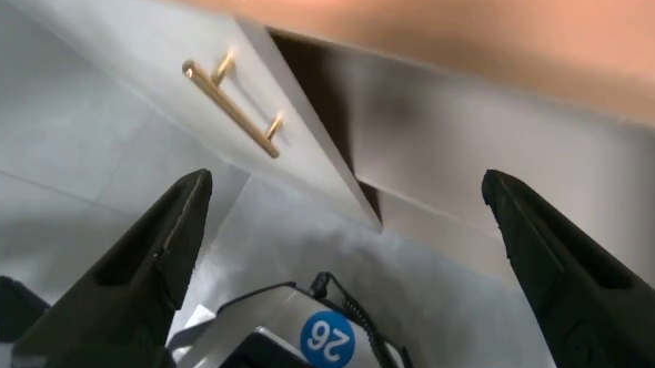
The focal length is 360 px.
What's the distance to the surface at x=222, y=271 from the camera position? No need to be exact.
95 centimeters
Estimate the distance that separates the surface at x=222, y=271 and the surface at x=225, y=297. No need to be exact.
7 centimeters
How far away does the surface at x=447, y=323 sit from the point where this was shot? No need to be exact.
76 centimeters
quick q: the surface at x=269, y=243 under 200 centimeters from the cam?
yes
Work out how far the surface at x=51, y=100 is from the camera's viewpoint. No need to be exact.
50 centimeters
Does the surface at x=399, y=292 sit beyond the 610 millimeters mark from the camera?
yes
